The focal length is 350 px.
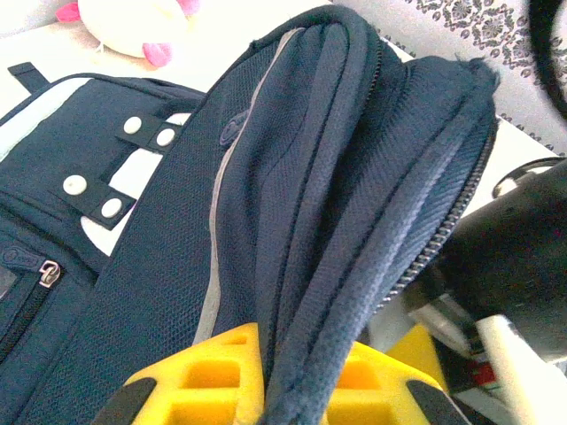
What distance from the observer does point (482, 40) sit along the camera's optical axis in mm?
585

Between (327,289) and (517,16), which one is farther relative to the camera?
(517,16)

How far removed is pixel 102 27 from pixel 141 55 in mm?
48

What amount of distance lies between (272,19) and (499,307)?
1.899 feet

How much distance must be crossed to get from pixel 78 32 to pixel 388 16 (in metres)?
0.534

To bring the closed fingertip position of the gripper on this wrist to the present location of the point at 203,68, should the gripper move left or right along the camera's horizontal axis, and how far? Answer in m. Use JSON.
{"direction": "left", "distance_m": 0.101}

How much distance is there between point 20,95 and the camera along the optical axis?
0.377 m

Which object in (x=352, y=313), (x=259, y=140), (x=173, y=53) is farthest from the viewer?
(x=173, y=53)

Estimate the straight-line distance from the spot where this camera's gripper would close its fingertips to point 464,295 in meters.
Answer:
0.066

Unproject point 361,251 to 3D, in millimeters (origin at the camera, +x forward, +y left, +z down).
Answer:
(70, -17, 7)

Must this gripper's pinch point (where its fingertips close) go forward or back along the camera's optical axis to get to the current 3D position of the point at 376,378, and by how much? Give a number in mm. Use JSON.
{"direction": "back", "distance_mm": 28}

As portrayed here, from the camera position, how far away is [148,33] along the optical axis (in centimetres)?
40.3

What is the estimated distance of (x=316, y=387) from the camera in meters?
0.061

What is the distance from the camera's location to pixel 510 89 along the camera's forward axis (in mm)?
600

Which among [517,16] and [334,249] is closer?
[334,249]

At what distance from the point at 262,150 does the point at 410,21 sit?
2.190ft

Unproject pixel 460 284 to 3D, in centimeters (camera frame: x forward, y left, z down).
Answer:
(11.6, -6.1, 2.3)

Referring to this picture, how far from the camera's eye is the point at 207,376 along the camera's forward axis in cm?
7.2

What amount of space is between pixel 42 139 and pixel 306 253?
299mm

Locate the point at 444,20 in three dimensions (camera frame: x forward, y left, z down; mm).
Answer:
(604, -292, -341)

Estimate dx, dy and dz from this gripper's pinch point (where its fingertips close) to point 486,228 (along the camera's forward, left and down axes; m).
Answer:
(0.023, -0.070, -0.030)

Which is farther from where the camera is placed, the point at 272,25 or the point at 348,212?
the point at 272,25

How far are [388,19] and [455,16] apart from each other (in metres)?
0.122

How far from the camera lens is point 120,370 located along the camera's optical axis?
17.2 centimetres

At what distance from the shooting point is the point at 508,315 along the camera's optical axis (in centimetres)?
10.9

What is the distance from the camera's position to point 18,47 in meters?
0.410

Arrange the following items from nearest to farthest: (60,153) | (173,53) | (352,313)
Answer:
(352,313), (60,153), (173,53)
